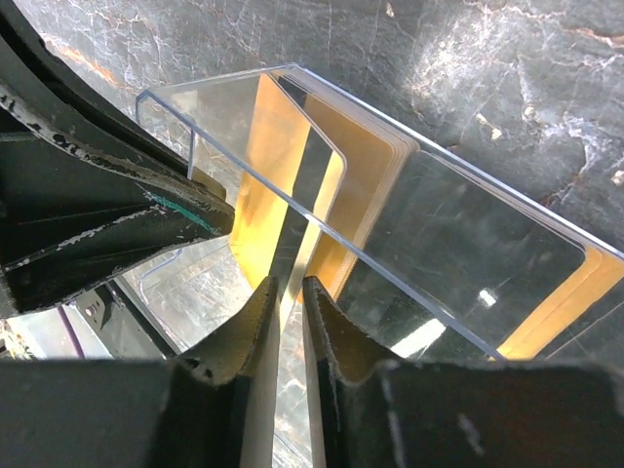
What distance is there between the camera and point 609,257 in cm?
11.4

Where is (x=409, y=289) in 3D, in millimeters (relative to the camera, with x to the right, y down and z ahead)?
(35, 20, 155)

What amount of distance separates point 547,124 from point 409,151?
0.038m

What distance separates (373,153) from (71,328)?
0.470 m

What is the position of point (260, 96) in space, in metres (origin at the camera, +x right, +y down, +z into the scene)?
(-0.019, -0.051, 0.154)

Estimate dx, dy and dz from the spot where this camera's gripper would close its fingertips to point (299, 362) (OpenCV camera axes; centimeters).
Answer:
(0.1, 5.4, 8.4)

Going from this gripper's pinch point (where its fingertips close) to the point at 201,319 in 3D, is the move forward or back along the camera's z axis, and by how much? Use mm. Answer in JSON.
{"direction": "forward", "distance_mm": 140}

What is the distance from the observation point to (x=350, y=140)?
0.144 m

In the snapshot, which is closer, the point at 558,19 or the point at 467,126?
the point at 558,19

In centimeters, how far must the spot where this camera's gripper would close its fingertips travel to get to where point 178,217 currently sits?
4.7

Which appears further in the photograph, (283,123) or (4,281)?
(283,123)

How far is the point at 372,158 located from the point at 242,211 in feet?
0.208

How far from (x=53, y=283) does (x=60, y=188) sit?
33mm

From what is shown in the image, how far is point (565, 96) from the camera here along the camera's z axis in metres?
0.108

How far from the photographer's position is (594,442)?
0.100ft

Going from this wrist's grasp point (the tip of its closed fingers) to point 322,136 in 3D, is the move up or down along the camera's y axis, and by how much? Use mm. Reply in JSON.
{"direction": "up", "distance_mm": 51}

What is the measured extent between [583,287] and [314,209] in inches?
3.42

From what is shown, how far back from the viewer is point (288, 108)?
5.90 inches

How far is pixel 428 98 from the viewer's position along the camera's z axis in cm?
12.9

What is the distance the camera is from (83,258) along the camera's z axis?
0.139 metres

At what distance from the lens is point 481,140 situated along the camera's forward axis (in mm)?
125

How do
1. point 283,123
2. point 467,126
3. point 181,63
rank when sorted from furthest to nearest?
point 181,63, point 283,123, point 467,126

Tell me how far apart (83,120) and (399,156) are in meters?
0.093

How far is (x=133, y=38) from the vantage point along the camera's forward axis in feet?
0.671

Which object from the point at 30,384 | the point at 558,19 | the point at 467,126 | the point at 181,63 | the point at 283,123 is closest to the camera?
the point at 30,384

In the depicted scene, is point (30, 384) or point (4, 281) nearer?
point (30, 384)

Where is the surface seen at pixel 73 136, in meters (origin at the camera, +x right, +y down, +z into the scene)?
(-0.058, -0.024, 0.100)
